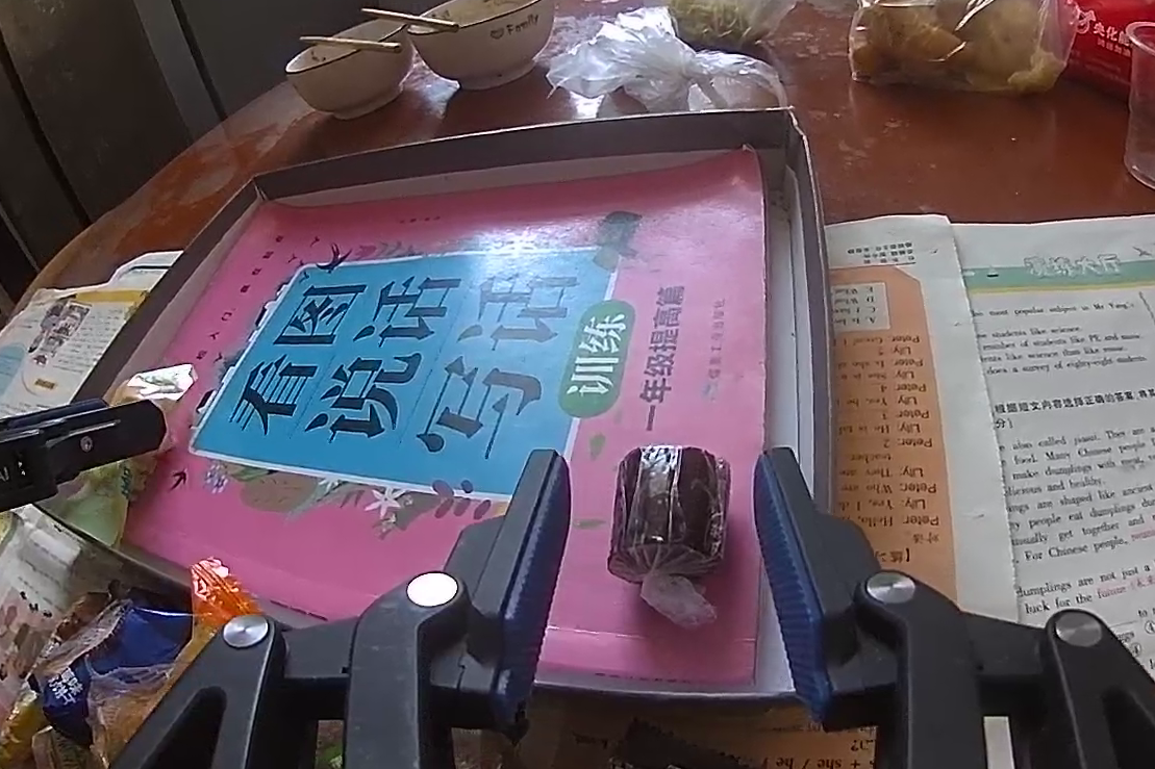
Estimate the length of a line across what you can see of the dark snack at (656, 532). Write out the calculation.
Actual span ≈ 2.6 cm
Edges: (611, 528), (725, 540)
Apparent span = √((725 - 611)² + (540 - 528)²) = 115 px
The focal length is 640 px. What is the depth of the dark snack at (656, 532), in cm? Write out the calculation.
Depth = focal length · actual span / apparent span = 640 · 2.6 / 115 = 14.5 cm
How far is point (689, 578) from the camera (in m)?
0.14
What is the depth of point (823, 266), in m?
0.18
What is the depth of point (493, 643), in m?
0.07
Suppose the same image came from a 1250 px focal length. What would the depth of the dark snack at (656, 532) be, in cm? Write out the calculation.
Depth = focal length · actual span / apparent span = 1250 · 2.6 / 115 = 28.3 cm
